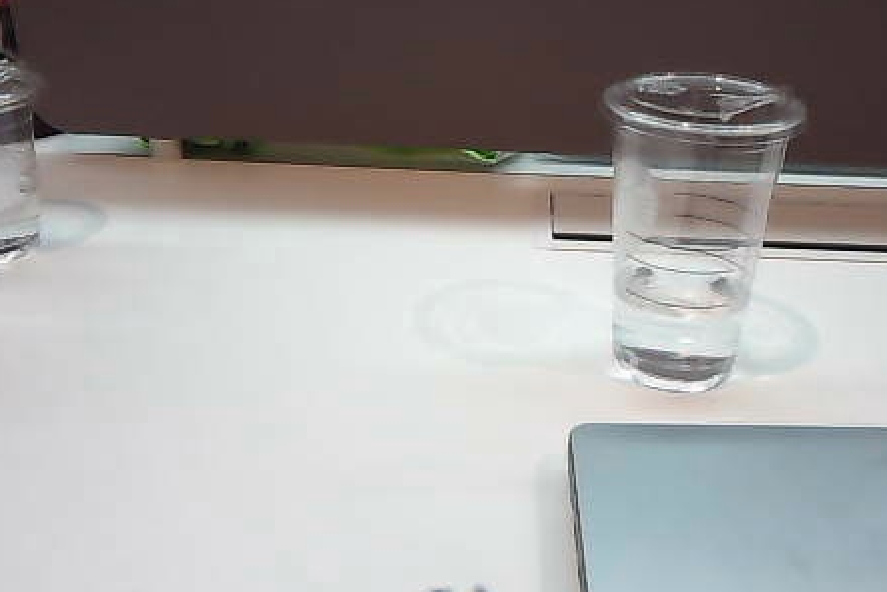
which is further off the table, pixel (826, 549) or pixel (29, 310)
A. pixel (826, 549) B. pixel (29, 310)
A
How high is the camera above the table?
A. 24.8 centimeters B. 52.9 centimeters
A
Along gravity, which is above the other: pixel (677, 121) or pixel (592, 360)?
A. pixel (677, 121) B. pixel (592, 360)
A
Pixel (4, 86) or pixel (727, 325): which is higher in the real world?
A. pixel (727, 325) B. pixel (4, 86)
B
